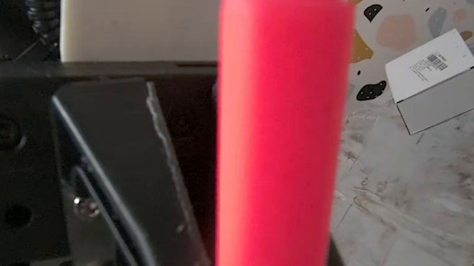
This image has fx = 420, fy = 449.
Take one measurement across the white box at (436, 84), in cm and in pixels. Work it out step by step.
Real size ~ 9.6 cm
Opposite edges: (419, 46), (452, 117)
Apparent size = sqrt((452 - 419)**2 + (117 - 46)**2) = 78 px
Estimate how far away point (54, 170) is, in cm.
10.6
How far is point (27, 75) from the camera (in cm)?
9.5
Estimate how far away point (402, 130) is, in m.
0.526
